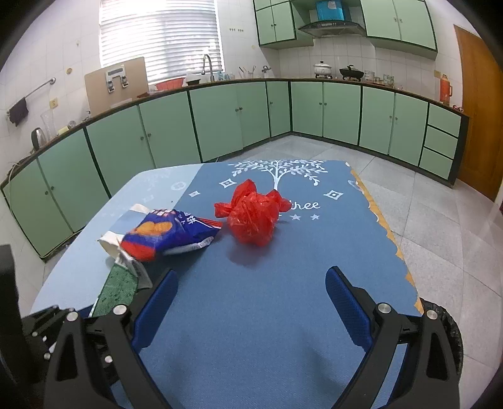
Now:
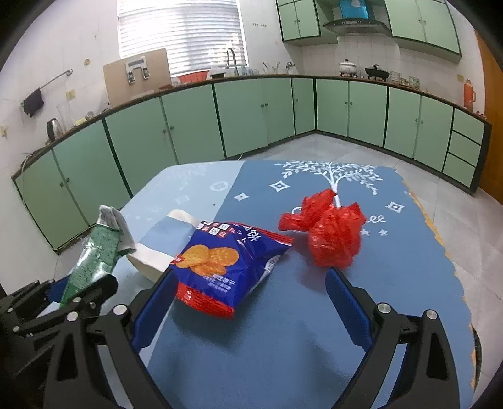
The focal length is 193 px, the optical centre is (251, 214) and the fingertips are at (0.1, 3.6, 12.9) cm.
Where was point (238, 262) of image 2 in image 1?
[170, 230]
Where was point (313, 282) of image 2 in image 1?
[240, 258]
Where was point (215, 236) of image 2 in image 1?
[160, 216]
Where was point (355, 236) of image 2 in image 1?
[262, 214]
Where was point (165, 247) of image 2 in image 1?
[125, 230]
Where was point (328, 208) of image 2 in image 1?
[247, 194]
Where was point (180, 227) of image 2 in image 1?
[138, 216]
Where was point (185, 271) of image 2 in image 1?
[135, 235]
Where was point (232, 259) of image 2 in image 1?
[167, 228]
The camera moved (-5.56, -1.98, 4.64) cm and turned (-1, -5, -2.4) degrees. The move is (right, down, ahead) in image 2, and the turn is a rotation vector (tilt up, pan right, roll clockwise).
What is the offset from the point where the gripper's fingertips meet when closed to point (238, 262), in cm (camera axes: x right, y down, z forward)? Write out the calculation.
Same point in image 1: (170, 230)
Lens distortion: too large to triangulate
Depth: about 14.4 cm
Right of the camera = (x - centre x) * depth / focal length = (238 - 251) * 14.4 / 193 = -1.0 cm
Down from the camera = (y - centre y) * depth / focal length = (262 - 214) * 14.4 / 193 = 3.6 cm
Offset = (right, down, depth) - fingertips = (-1.0, 3.6, 14.4) - (0.1, 3.6, 12.9) = (-1.1, 0.0, 1.5) cm
If I closed now, would that point be between the fingertips? maybe
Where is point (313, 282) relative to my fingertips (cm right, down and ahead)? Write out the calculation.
Same point in image 1: (240, 258)
Lens distortion: too large to triangulate
Depth: about 16.7 cm
Right of the camera: about 5.8 cm
Down from the camera: about 6.4 cm
Offset = (right, down, depth) - fingertips = (5.8, 6.4, 16.7) - (0.1, 3.6, 12.9) = (5.7, 2.8, 3.8) cm
If I closed now, would that point be between the fingertips? no
